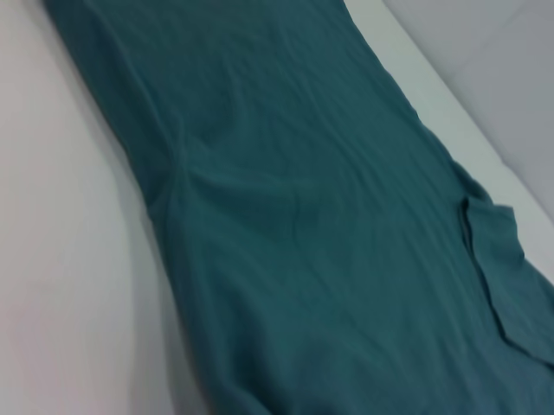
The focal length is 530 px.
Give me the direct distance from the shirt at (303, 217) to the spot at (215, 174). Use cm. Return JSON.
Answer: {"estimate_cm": 7}
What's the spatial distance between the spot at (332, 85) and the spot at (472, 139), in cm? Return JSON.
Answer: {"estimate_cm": 38}
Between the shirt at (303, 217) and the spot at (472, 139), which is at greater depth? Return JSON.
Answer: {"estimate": "spot at (472, 139)"}
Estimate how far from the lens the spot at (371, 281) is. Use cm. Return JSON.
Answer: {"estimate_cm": 35}
